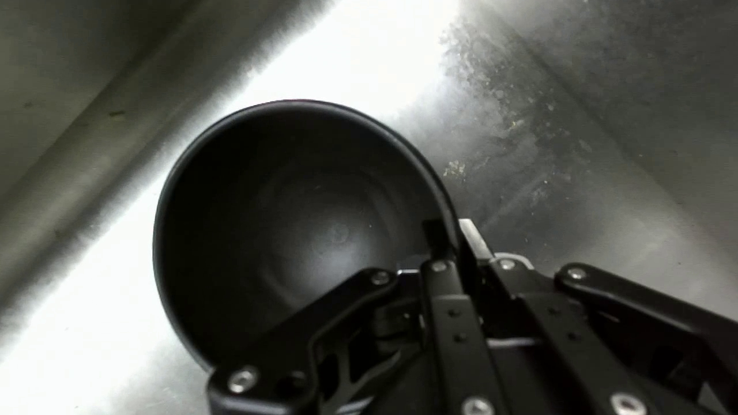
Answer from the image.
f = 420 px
Prompt: Could you tell me how far apart the sink floor located at (548, 173) and the bowl located at (288, 230) really are? Roughly is fine.
Response: approx. 5 in

Prompt: Could you tell me how far apart the surface at (74, 24) and the surface at (584, 105) really are? Roughly is fine.
Response: approx. 8 in

Prompt: Could you tell me how far apart the surface at (605, 218) and the surface at (199, 117) really are? Roughly is fine.
Response: approx. 8 in

Prompt: Could you tell me how far apart the surface at (207, 66) and the surface at (520, 352) really are? Roughly is fine.
Response: approx. 8 in

Prompt: what is distance of the surface at (207, 66) to the camera
Roughly is fine.
Response: approx. 8 in

Prompt: Between the surface at (520, 352) and the sink floor located at (548, 173), which is further from where the shot was taken?
Response: the sink floor located at (548, 173)

Prompt: Is the gap between the camera and the bowl located at (288, 230) smaller than 4 in? Write 1 for yes and 0 for no.
Response: 0

